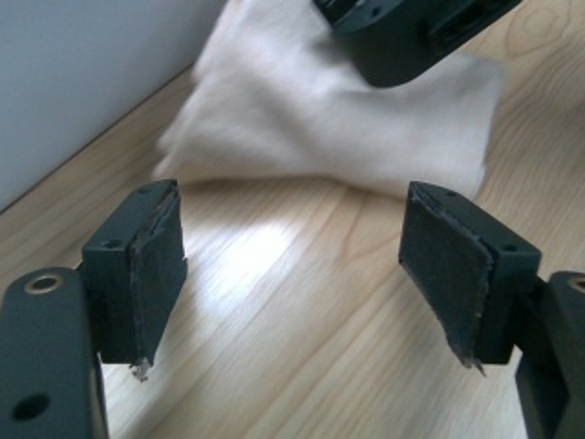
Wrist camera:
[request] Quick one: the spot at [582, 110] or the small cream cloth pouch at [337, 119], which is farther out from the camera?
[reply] Measured from the camera, the farther of the small cream cloth pouch at [337, 119] and the spot at [582, 110] is the spot at [582, 110].
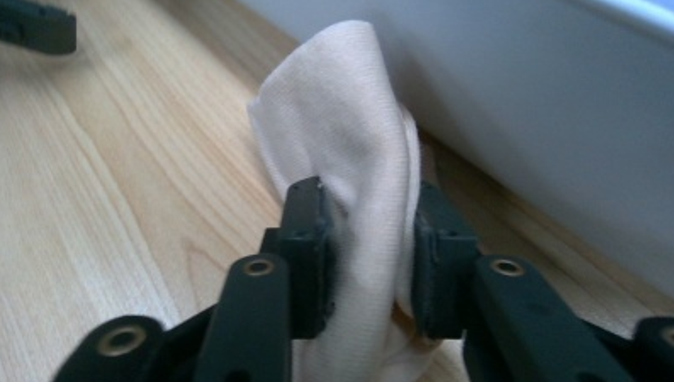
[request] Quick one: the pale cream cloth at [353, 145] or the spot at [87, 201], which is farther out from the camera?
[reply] Measured from the camera, the farther of the spot at [87, 201] and the pale cream cloth at [353, 145] is the spot at [87, 201].
